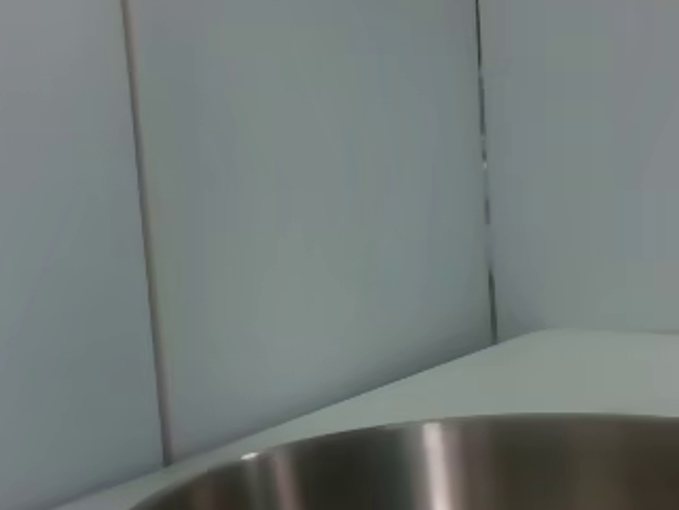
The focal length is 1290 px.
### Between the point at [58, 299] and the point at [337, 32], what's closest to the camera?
the point at [58, 299]

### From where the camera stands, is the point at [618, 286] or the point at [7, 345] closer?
the point at [7, 345]

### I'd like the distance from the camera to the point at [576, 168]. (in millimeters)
955 mm

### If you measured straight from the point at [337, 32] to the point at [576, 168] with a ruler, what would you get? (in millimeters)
225 mm

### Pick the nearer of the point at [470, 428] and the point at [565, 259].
the point at [470, 428]

